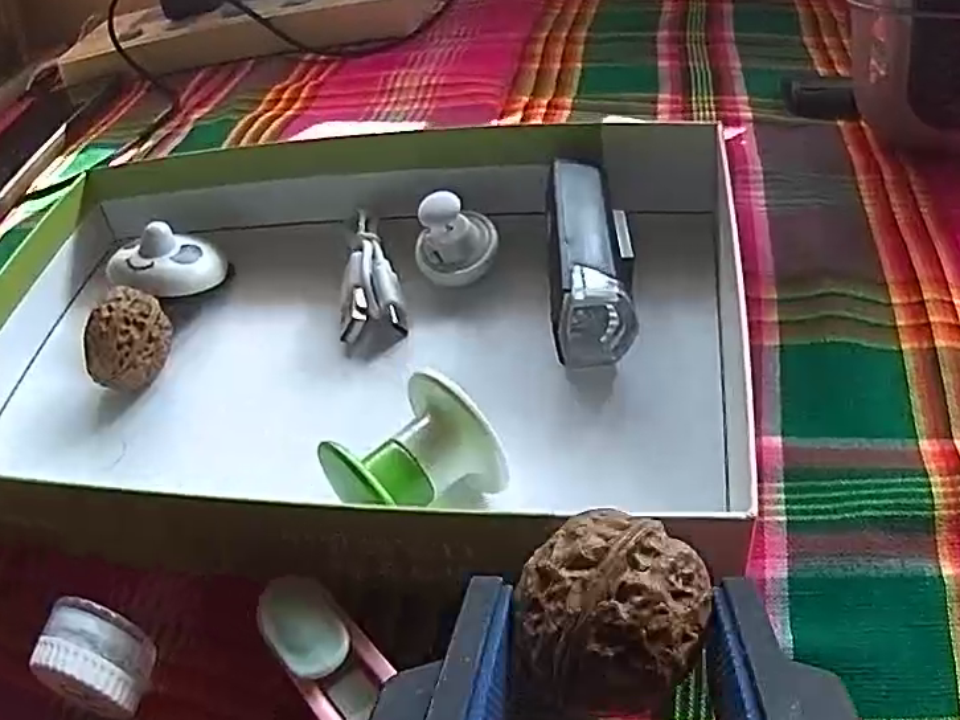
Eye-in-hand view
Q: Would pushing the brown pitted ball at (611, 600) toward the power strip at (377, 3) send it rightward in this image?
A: no
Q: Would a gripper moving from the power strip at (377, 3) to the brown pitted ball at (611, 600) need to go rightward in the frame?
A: yes
